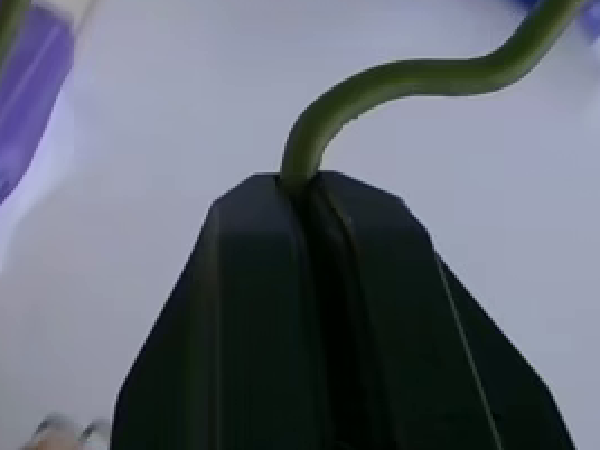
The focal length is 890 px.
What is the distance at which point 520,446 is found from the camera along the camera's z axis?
0.215 feet

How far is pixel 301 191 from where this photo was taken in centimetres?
9.0

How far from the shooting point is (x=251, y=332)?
0.222 ft

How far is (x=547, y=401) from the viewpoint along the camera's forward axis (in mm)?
69

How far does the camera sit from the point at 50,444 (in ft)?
1.525

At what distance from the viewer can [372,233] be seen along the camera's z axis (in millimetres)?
79

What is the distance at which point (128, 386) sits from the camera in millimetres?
71

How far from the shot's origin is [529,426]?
6.7 cm

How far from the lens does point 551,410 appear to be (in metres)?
0.068
